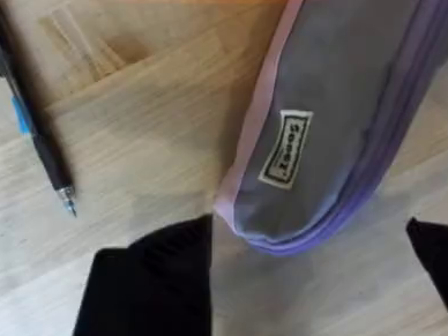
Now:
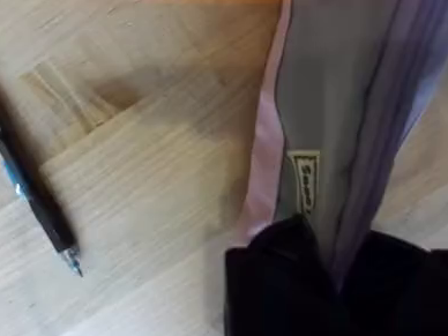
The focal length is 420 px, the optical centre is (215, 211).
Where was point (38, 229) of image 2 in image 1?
[38, 166]
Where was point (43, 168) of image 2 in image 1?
[49, 109]
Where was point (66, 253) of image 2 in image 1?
[63, 192]
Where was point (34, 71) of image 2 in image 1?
[51, 15]
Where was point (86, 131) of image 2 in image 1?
[94, 78]
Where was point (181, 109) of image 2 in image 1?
[186, 69]
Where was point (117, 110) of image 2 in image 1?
[125, 63]
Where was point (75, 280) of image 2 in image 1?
[68, 219]
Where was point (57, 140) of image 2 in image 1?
[65, 84]
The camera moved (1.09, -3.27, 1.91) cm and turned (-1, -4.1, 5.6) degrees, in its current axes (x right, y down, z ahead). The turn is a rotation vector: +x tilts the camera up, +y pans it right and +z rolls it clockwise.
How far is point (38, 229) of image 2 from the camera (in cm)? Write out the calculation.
Same point in image 1: (38, 166)
Lens distortion: small
With the camera's turn undone = (38, 166) rotated by (1, 4.1, -5.6) degrees = (68, 176)
Parallax in y = 176 − 229 = -53 px
Pixels from centre = 176 − 211 = -35 px
Depth = (focal length × move down − pixels from centre × move ahead) ÷ parallax = (420 × (-3.27) − (-35) × 1.91) ÷ (-53) = (-1373.4 − (-66.85)) ÷ (-53) = -1306.55 ÷ (-53) = 24.7 cm
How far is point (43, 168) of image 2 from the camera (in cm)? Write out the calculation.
Same point in image 1: (49, 109)
Lens distortion: small
With the camera's turn undone = (49, 109) rotated by (1, 4.1, -5.6) degrees = (73, 119)
Parallax in y = 119 − 168 = -49 px
Pixels from centre = 119 − 211 = -92 px
Depth = (focal length × move down − pixels from centre × move ahead) ÷ parallax = (420 × (-3.27) − (-92) × 1.91) ÷ (-49) = (-1373.4 − (-175.72)) ÷ (-49) = -1197.68 ÷ (-49) = 24.4 cm
